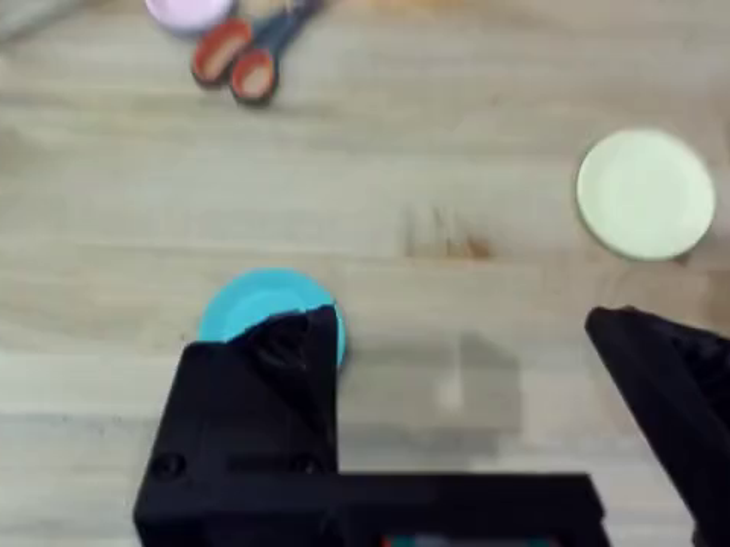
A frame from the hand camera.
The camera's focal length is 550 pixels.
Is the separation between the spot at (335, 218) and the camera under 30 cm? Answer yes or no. No.
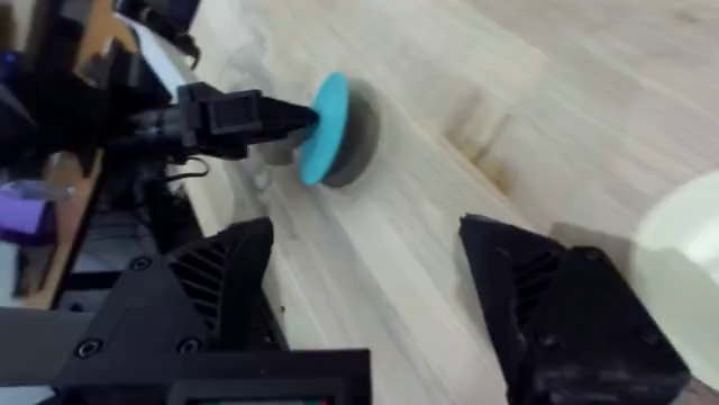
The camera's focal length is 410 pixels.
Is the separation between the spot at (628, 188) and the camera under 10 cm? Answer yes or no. No.
